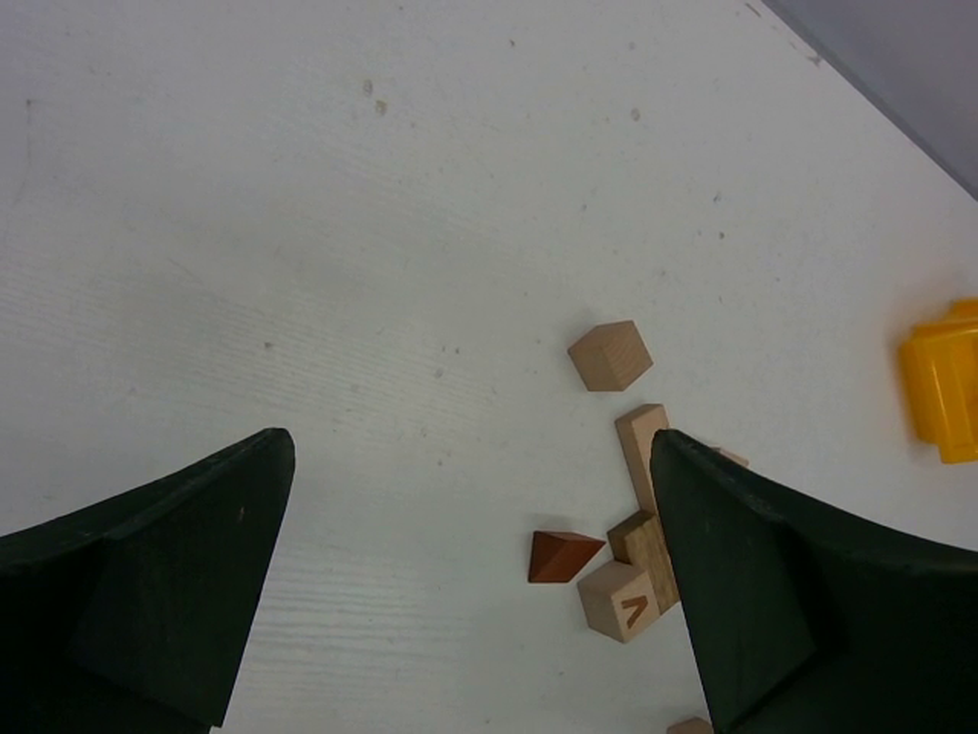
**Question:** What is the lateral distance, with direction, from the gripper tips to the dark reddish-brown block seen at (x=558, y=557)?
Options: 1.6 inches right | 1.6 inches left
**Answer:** 1.6 inches right

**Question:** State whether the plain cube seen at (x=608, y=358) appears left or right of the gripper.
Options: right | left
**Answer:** right

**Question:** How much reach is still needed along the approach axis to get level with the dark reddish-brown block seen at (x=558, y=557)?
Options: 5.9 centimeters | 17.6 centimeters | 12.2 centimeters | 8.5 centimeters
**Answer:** 5.9 centimeters

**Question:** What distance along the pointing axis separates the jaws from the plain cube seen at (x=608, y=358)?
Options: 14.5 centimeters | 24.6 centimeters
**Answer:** 14.5 centimeters

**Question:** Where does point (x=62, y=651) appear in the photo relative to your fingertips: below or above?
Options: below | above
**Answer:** below

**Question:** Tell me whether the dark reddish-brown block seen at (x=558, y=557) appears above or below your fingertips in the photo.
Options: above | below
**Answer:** below

